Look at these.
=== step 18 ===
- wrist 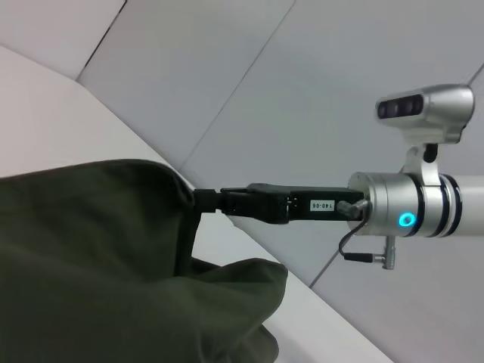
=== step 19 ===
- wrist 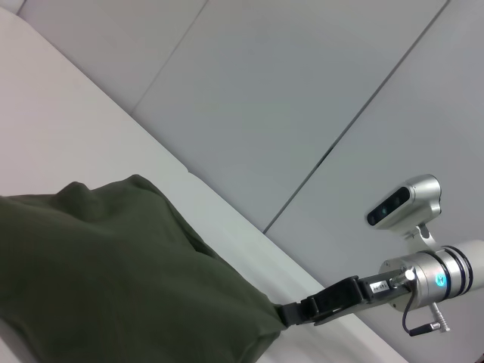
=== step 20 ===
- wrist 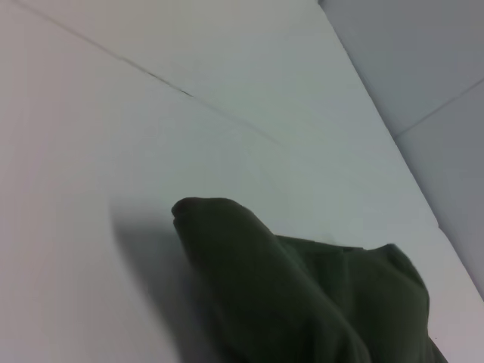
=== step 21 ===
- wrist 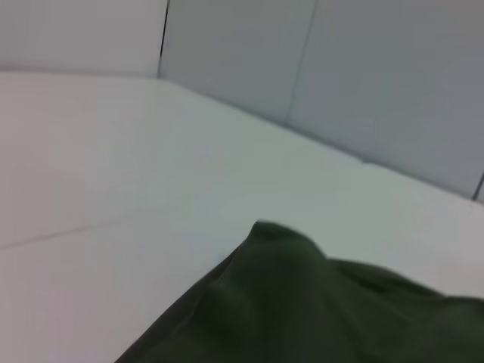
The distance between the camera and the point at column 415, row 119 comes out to 31.6 inches.
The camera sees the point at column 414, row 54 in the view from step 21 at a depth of 31.0 inches.
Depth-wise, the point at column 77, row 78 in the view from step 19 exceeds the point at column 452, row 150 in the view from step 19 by 7.0 inches.
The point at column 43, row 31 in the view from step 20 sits 10.5 inches from the camera.
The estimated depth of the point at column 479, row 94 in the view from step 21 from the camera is 28.9 inches.
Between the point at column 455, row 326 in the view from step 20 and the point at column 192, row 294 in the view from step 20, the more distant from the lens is the point at column 455, row 326 in the view from step 20.
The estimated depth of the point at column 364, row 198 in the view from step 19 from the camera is 32.1 inches.
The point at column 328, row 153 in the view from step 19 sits 33.0 inches from the camera.
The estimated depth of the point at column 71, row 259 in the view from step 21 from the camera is 14.3 inches.
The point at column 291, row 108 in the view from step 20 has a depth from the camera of 20.8 inches.
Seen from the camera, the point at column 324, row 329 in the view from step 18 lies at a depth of 27.9 inches.
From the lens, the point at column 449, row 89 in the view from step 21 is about 30.0 inches away.
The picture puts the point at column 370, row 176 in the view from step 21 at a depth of 30.0 inches.
